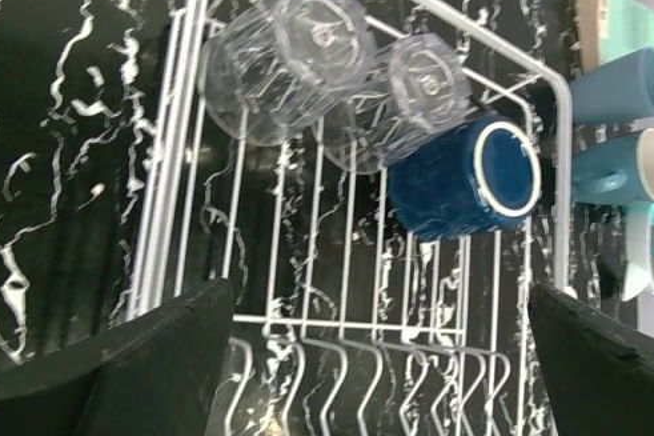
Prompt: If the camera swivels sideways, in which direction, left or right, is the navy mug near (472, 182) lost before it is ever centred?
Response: left

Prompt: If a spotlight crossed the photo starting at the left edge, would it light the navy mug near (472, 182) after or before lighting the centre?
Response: after

